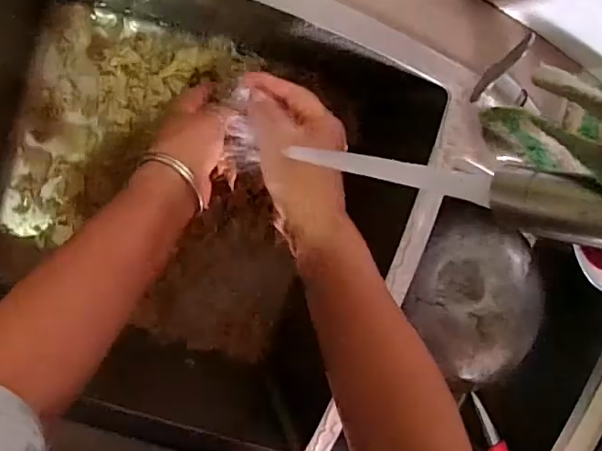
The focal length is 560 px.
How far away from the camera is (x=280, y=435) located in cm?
52.0

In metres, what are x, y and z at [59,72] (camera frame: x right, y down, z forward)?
(-0.244, -0.171, 0.546)

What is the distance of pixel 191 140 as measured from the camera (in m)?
0.424

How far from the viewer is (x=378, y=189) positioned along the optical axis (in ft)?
1.614

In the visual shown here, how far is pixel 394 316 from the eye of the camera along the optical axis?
0.387 m

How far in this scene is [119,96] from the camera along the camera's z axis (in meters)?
0.558

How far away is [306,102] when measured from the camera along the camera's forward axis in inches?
16.64

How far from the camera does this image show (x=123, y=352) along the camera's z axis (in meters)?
0.575

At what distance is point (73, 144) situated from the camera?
56.4cm

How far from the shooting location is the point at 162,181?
1.318 feet
